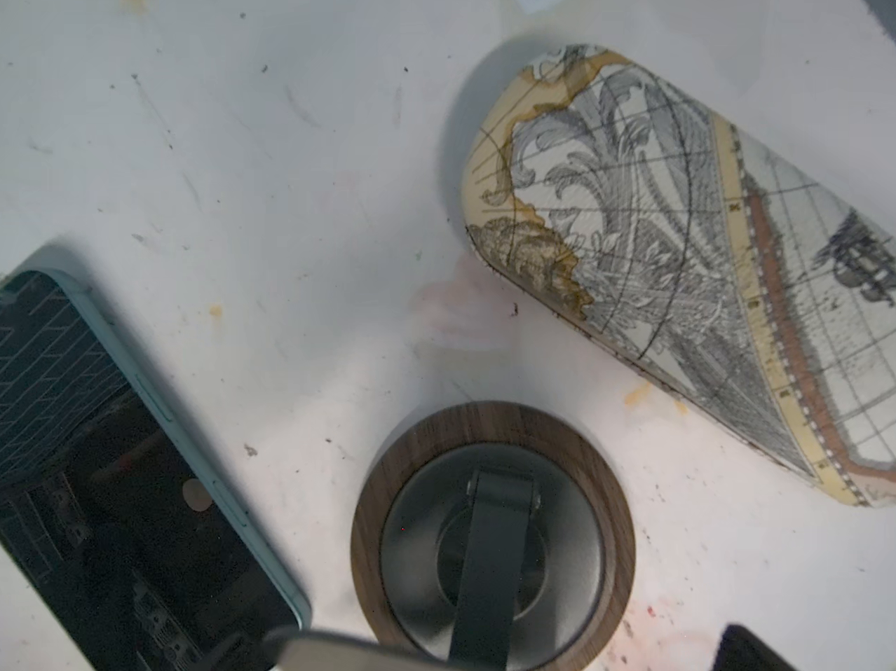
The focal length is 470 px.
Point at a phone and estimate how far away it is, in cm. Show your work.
Position in the image: (35, 407)
Opposite edges: (12, 557), (188, 431)
Size in the image = √((188 − 12)² + (557 − 431)²) = 216 px
Real size ≈ 7.6 cm
Distance = focal length × real size ÷ size in the image = 470 × 7.6 ÷ 216 = 16.5 cm
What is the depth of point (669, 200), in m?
0.119
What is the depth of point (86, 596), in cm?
16.5
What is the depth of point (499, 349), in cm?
16.0
